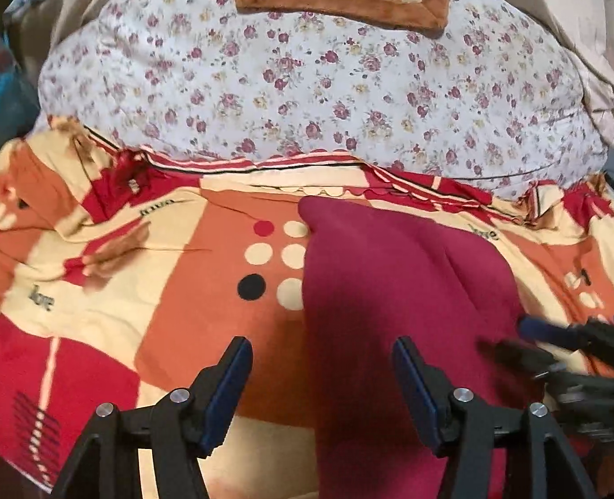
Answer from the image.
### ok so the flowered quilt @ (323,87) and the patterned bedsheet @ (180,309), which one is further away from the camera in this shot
flowered quilt

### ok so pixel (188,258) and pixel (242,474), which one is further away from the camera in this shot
pixel (188,258)

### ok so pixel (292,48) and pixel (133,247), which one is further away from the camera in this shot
pixel (292,48)

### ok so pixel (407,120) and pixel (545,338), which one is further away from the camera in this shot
pixel (407,120)

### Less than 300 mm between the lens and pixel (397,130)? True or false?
False

